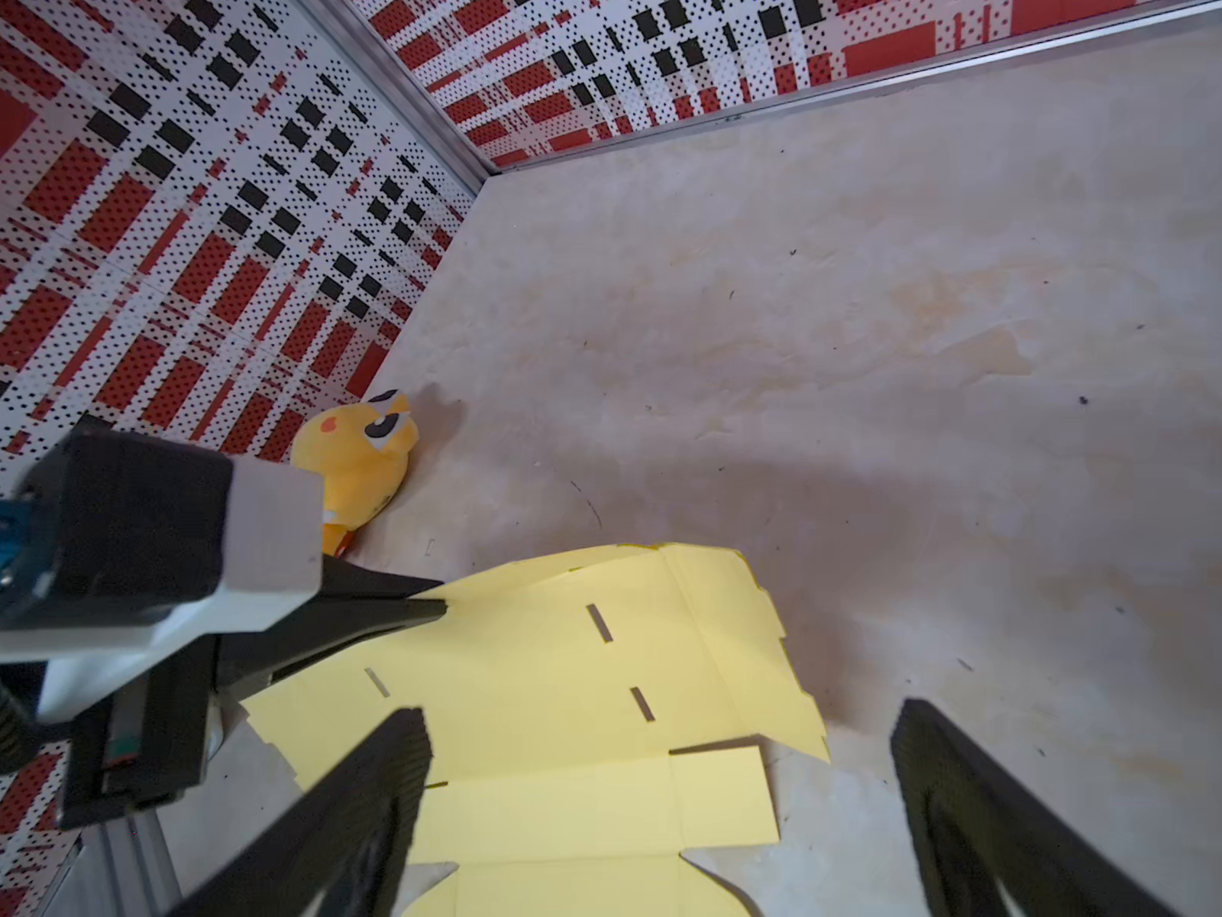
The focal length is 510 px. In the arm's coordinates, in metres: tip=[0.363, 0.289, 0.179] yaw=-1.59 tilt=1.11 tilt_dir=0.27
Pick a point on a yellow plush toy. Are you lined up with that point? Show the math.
Yellow plush toy: at (357, 441)
Going straight down, the gripper lands at: (841, 772)
Error right in the image: about -0.328 m
Error up in the image: about 0.223 m
Image right, in the arm's axes = (cos(yaw), sin(yaw)) = (cos(-1.59), sin(-1.59)) = (-0.019, -1.000)
Image up, in the arm's axes = (-sin(yaw), cos(yaw)) = (1.000, -0.019)
Move = error right * image right + error up * image up = -0.328 * (-0.019, -1.000) + 0.223 * (1.000, -0.019) = (0.229, 0.324) m
Goal = tip + move = (0.363, 0.289) + (0.229, 0.324) = (0.592, 0.613) m
Length of the move = sqrt(0.229^2 + 0.324^2) = 0.397 m
Lined up (within 0.02 m)? 0.397 >= 0.02, so no
